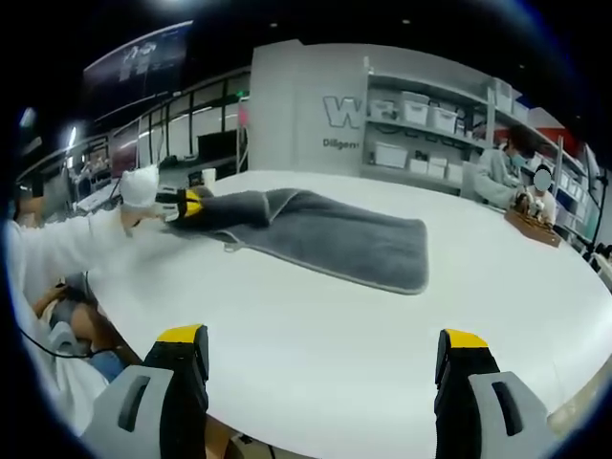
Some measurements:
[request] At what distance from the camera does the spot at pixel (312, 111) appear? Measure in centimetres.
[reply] 241.9 cm
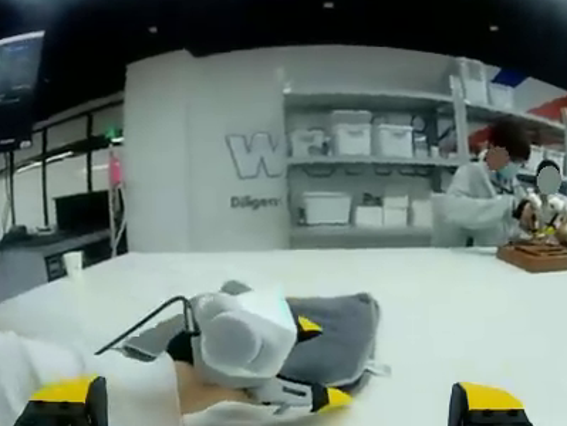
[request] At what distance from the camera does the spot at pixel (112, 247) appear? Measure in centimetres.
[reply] 267.2 cm
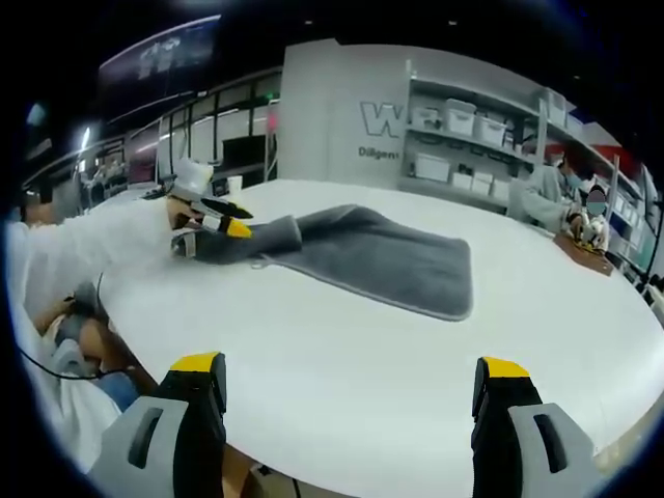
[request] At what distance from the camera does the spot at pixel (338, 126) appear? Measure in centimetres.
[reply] 246.6 cm
